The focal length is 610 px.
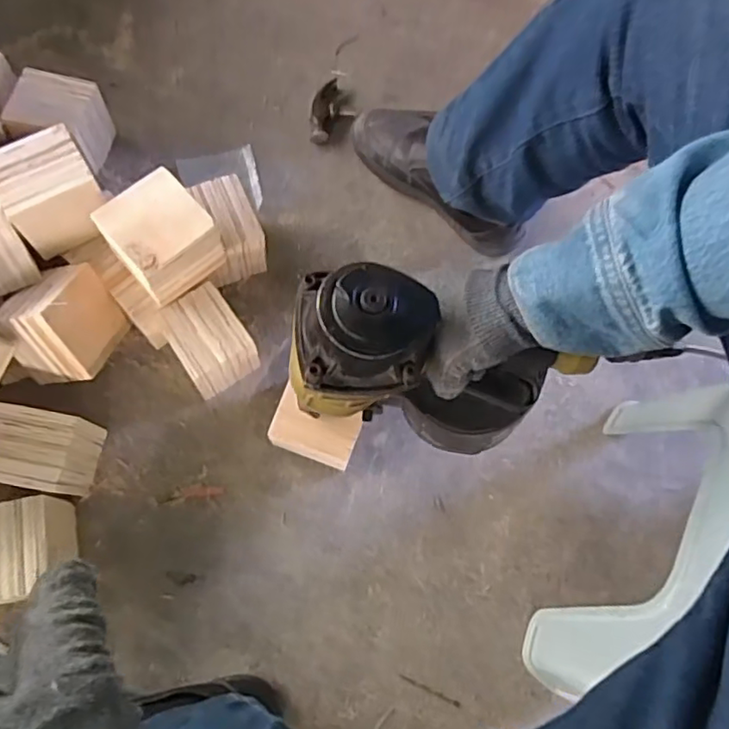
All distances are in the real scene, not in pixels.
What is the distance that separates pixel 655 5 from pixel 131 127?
2.246 feet

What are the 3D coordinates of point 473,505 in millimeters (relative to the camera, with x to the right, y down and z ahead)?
(130, 169, 732)

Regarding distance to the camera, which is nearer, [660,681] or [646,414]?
[660,681]

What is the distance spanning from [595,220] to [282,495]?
0.475m

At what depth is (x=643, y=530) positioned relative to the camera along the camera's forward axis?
2.435 ft

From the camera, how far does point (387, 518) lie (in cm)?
71.7

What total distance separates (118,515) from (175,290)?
0.271 meters

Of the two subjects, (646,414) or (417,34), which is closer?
(646,414)

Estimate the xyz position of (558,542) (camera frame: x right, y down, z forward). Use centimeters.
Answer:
(23.2, 21.3, 73.2)

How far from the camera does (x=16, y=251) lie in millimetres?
625

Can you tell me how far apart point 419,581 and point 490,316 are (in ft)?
1.269

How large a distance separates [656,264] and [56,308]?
0.548 metres

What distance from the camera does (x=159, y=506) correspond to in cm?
70.4

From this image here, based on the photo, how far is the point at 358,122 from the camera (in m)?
0.824

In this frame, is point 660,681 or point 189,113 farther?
point 189,113

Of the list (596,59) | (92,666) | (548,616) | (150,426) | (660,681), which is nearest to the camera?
(92,666)

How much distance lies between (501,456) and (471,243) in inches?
11.09

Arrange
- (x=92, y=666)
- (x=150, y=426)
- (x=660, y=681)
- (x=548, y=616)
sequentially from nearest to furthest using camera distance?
(x=92, y=666) → (x=660, y=681) → (x=548, y=616) → (x=150, y=426)

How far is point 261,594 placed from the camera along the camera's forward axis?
0.688 meters

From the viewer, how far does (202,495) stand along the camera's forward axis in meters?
0.712

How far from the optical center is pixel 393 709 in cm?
66.4

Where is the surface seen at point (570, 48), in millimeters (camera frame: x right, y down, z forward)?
(170, -260, 507)

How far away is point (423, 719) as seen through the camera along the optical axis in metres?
0.662
